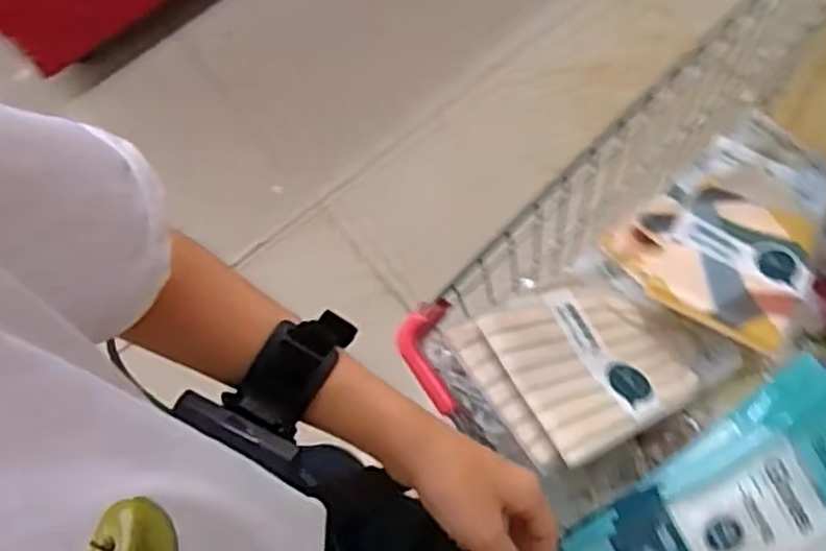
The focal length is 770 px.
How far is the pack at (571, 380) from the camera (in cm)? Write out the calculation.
Edge pixels: (508, 431), (686, 329)
Real size: about 18.9 cm
Size in pixels = sqrt((686 - 508)^2 + (431 - 329)^2) = 205 px
Distance from the camera = focal length * real size / size in pixels = 770 * 18.9 / 205 = 71.0 cm
